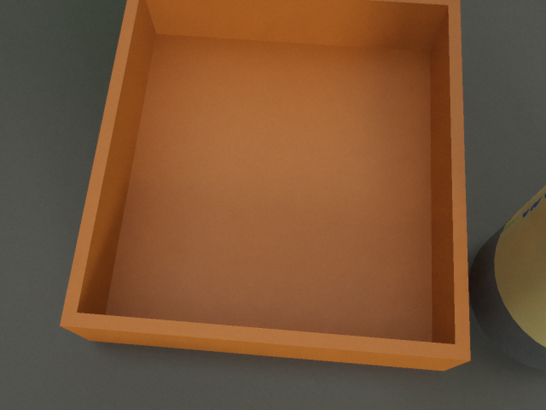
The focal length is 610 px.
the tray near (281, 184) depth value (inches):
12.9
depth to the surface at (235, 208) (inches):
12.8
the surface at (521, 297) depth value (inches):
9.8
point-to-point distance the surface at (235, 208)–the tray near (281, 184) (inches):
1.1
